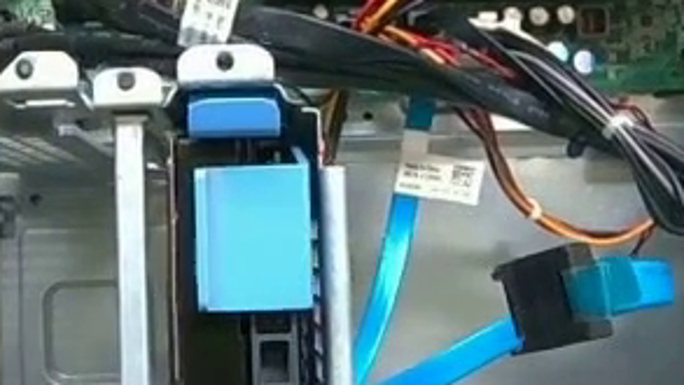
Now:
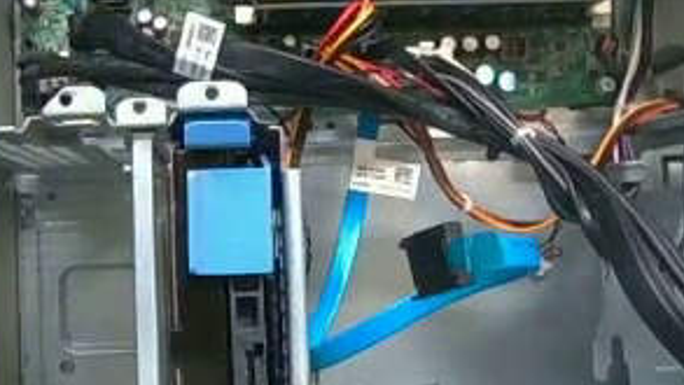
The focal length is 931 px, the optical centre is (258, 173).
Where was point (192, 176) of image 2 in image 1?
[201, 175]
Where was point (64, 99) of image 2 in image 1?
[21, 69]
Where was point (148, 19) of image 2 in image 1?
out of view
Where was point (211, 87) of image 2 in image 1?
[224, 53]
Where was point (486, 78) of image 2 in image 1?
[562, 57]
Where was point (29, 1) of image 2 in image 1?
out of view
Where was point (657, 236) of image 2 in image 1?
out of view
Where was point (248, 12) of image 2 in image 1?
out of view
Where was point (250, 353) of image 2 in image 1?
out of view
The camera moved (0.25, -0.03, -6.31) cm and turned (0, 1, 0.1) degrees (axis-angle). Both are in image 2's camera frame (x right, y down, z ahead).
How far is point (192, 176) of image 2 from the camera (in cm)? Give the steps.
Match in image 1: (201, 175)
Lens distortion: small
Without the rotation = (201, 175) rotated by (0, -1, -0.1) degrees = (185, 175)
Shift in x = 185 − 192 = -7 px, too small to triangulate
Depth by eye ≈ 23.0 cm
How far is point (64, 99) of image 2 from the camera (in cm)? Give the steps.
Match in image 1: (21, 69)
Lens distortion: small
Without the rotation = (21, 69) rotated by (0, -1, -0.1) degrees = (3, 69)
Shift in x = 3 − 64 = -61 px
Pixels from centre = 3 − 258 = -255 px
Depth = (focal length × move right − pixels from centre × move ahead) / shift = (931 × 0.25 − (-255) × (-6.31)) / (-61) = (232.75 − 1609.05) / (-61) = -1376.3 / (-61) = 22.6 cm
